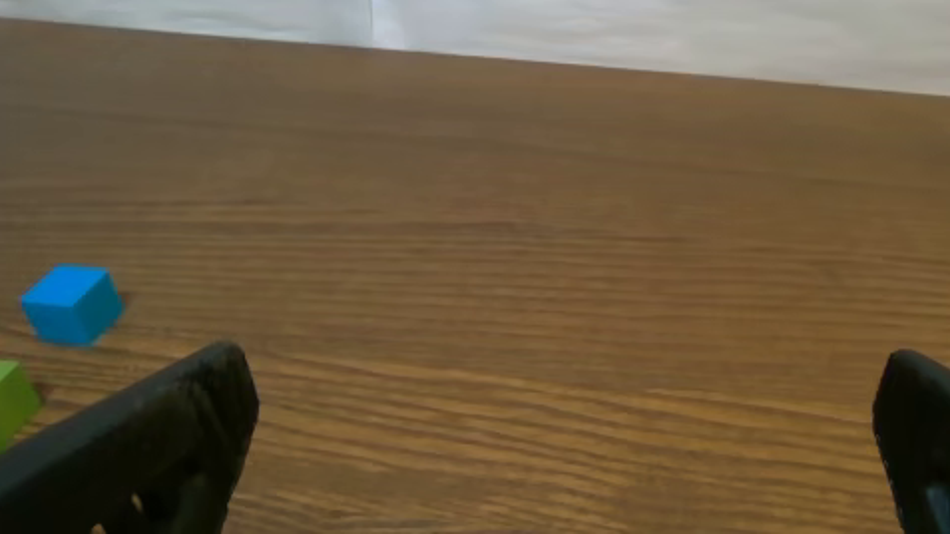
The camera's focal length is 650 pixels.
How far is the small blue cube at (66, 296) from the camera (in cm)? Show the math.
Actual size ≈ 3.8 cm
Opposite edges: (48, 275), (99, 334)
Size in the image = √((99 - 48)² + (334 - 275)²) = 78 px
Depth = focal length × actual size / size in the image = 650 × 3.8 / 78 = 31.7 cm
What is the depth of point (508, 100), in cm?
56.3
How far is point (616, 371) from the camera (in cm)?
31.7
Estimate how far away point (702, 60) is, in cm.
62.6
